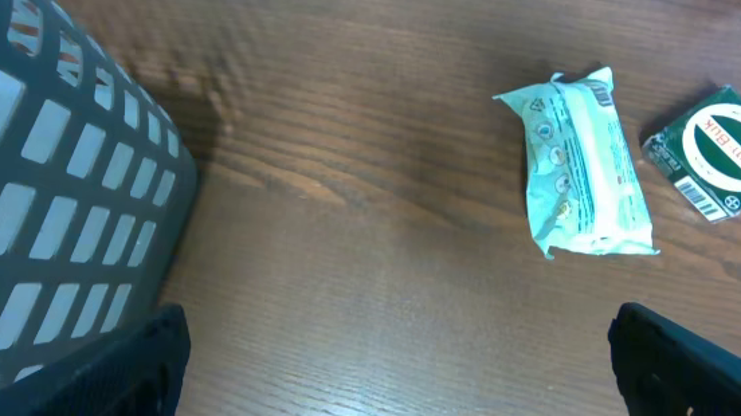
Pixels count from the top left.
How far ahead along the tool axis is the pale green packet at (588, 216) from the TCP?
A. 0.141 m
B. 0.223 m
C. 0.089 m
A.

how far sideways is the pale green packet from the tool tip
A. 0.109 m right
B. 0.109 m left
A.

Depth of the small green box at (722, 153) from the viewer?
A. 0.513 m
B. 1.013 m
C. 0.260 m
C.

For alignment with the small green box, is a rightward move of the end effector required?
A. No
B. Yes
B.

